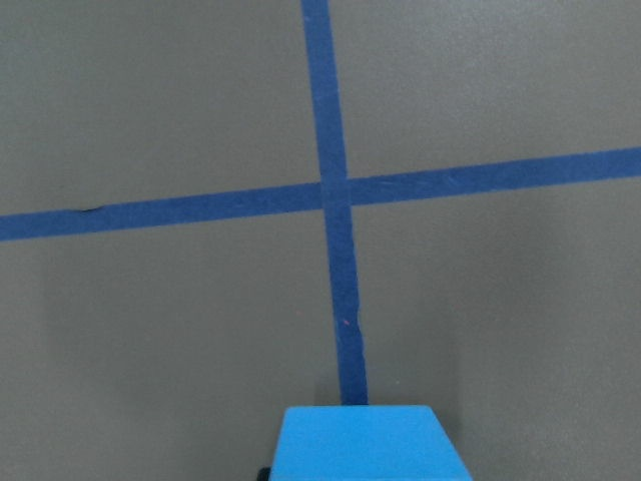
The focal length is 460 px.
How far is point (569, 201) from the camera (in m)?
0.163
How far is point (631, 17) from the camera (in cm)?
16.1
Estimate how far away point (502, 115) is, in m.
0.165
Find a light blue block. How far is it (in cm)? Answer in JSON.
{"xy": [328, 443], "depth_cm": 12.8}
